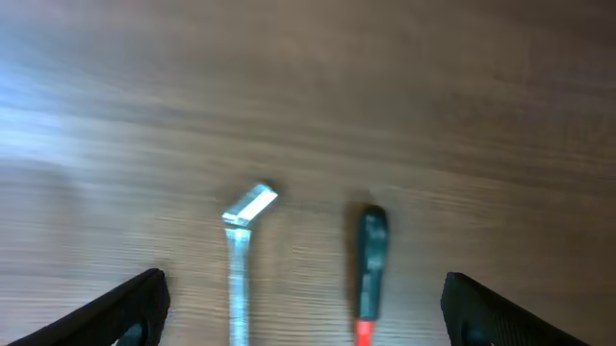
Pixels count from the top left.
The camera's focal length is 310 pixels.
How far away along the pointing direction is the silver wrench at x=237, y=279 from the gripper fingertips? 8.8 cm.
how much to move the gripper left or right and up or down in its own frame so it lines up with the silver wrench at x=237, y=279 Left: 4.6 cm, down: 8.1 cm.
